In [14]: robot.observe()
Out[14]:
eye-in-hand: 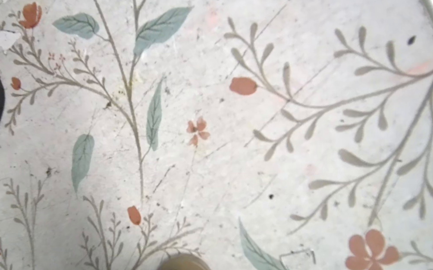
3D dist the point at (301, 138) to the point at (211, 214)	4.7 centimeters.
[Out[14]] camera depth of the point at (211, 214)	12.6 centimeters.
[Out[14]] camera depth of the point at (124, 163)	12.8 centimeters.
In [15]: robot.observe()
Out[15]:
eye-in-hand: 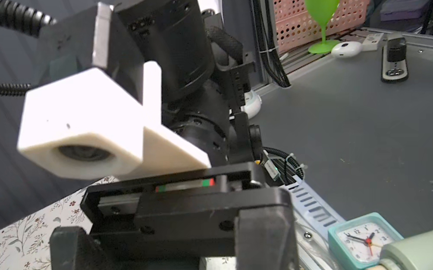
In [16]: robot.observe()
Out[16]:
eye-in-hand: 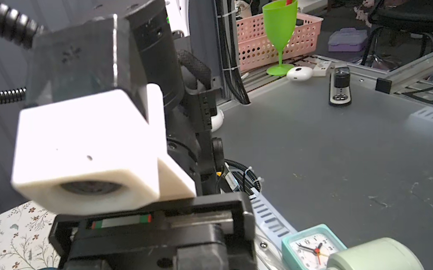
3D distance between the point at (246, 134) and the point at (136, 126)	61.9 centimeters.
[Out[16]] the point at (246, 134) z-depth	68.2 centimeters.
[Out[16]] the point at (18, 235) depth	49.5 centimeters.
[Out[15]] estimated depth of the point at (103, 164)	8.8 centimeters.
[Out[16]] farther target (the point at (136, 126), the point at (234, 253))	The point at (234, 253).
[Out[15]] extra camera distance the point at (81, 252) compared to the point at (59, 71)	5.2 centimeters.
